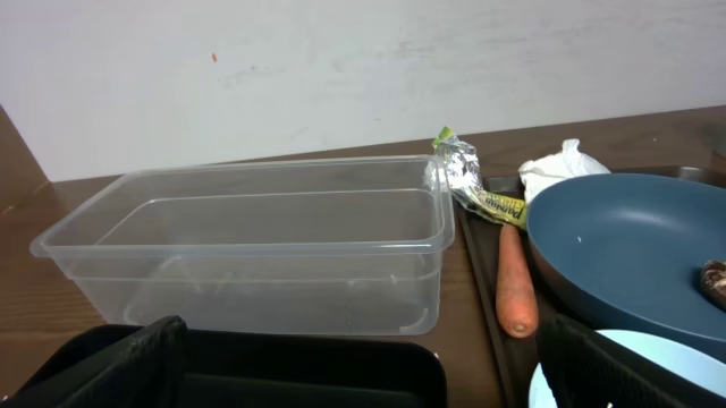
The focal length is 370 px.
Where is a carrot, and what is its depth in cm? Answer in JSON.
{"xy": [517, 313], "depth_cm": 25.7}
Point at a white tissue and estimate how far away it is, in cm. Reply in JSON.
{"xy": [542, 171], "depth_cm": 42.4}
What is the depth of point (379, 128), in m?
0.60
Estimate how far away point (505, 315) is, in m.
0.26
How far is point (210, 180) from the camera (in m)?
0.37
